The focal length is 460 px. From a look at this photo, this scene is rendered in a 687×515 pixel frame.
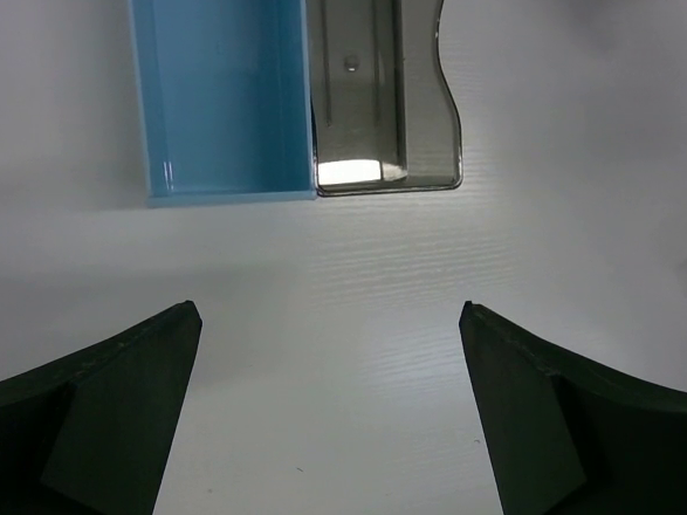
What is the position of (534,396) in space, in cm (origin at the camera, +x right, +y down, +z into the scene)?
(3.9, 2.8, 9.2)

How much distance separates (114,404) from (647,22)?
411mm

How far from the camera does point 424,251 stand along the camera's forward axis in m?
0.309

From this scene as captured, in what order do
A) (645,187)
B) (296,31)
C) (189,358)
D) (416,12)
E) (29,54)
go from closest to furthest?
1. (189,358)
2. (296,31)
3. (29,54)
4. (416,12)
5. (645,187)

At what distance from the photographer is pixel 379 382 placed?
1.030ft

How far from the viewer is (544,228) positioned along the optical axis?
331 millimetres

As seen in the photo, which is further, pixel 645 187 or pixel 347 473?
pixel 645 187

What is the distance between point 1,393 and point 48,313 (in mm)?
208

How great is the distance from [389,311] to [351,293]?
30 millimetres

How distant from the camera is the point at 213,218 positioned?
272mm

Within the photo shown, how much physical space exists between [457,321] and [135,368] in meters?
0.252

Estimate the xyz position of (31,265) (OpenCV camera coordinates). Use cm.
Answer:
(-17.1, 0.4, 25.1)

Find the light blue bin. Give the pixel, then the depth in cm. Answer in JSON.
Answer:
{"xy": [220, 84], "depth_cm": 26.0}

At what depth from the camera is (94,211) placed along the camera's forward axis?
25.5 cm

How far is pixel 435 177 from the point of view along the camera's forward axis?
30.1 centimetres

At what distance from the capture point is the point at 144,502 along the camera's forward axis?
0.366 ft

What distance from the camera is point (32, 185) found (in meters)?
0.245

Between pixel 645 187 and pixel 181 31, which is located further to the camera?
pixel 645 187
